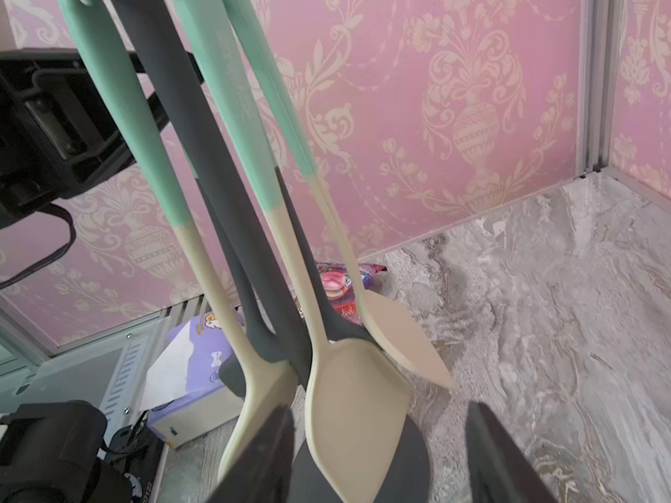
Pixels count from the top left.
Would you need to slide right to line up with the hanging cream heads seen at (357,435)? no
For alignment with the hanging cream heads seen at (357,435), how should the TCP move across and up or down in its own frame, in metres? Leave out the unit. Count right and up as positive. (-0.01, -0.15)
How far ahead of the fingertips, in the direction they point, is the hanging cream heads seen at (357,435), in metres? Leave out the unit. 0.10
